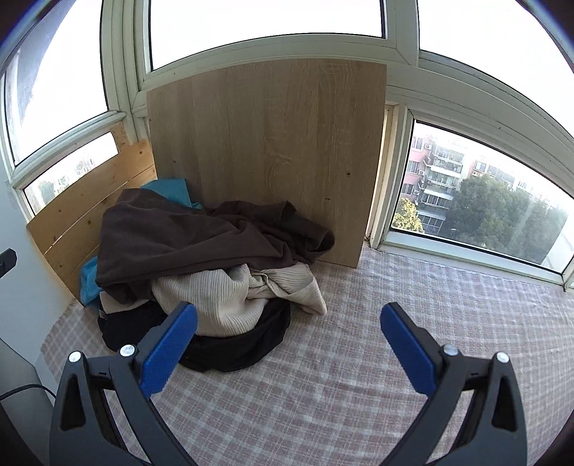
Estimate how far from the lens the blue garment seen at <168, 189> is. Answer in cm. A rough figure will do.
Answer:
Approximately 37 centimeters.
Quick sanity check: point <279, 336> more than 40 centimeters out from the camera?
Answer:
No
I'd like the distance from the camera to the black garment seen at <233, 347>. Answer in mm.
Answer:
That's 261 millimeters.
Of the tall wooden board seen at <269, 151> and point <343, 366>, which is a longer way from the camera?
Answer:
The farther one is the tall wooden board seen at <269, 151>.
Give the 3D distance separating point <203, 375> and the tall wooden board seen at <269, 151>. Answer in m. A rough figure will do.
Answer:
Best guess: 0.33 meters.
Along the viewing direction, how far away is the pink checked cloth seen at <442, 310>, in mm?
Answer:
It's about 295 millimeters away.
